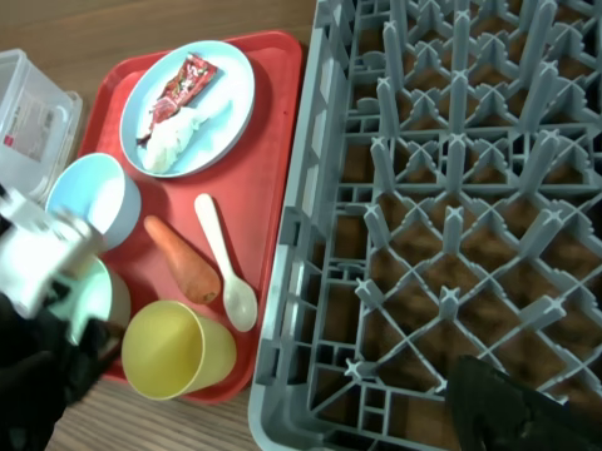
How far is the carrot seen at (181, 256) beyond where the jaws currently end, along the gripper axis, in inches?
11.3 inches.
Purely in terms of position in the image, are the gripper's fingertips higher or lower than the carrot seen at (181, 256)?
Lower.
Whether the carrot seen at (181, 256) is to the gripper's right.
Nope.
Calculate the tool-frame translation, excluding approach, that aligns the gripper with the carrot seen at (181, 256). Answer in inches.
Left by 3.0 inches / down by 5.0 inches.
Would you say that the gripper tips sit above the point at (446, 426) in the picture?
Yep.
